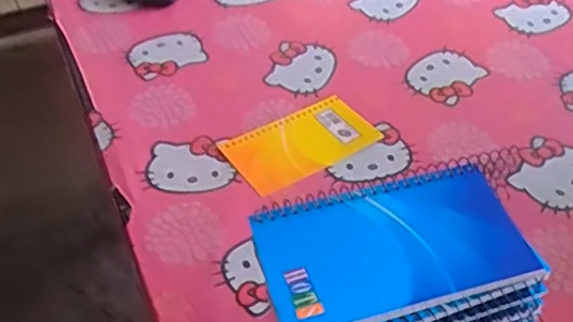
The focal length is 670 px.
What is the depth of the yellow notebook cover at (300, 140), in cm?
61.2
